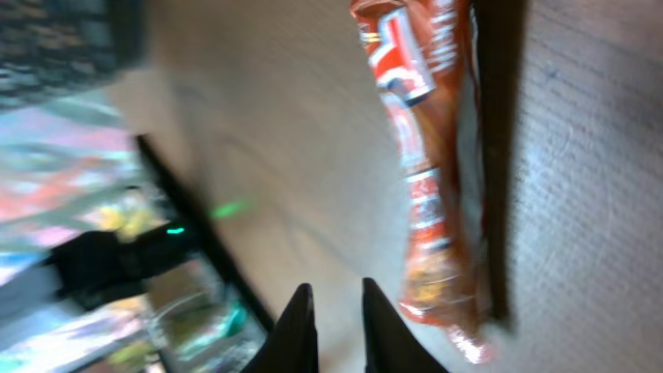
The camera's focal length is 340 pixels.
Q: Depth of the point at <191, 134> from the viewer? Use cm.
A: 39.1
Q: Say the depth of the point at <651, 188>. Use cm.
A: 10.9
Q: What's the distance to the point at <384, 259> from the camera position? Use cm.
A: 21.7
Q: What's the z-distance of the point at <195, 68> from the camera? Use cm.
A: 32.6
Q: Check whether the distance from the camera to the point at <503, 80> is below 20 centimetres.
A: Yes
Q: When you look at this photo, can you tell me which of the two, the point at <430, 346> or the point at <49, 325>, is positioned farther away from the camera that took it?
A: point at <49, 325>
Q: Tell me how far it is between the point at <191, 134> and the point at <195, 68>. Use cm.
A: 9.0
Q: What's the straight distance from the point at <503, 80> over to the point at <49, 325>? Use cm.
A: 45.7
